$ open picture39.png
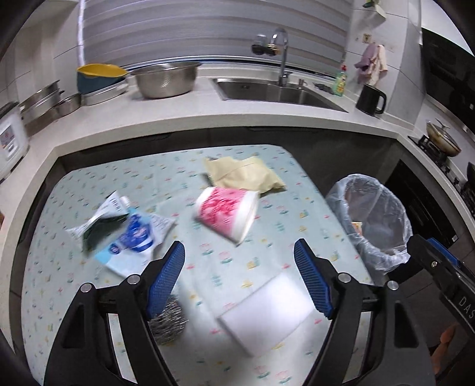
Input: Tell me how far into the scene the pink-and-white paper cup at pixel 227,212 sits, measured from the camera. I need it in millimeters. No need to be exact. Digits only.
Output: 257
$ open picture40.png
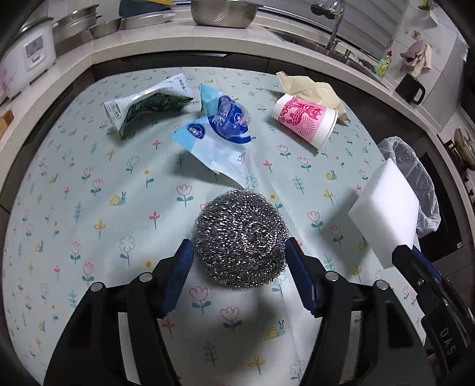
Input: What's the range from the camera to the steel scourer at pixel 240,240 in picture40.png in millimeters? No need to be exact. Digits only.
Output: 118
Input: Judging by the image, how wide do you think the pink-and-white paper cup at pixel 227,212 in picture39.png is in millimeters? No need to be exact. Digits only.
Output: 95
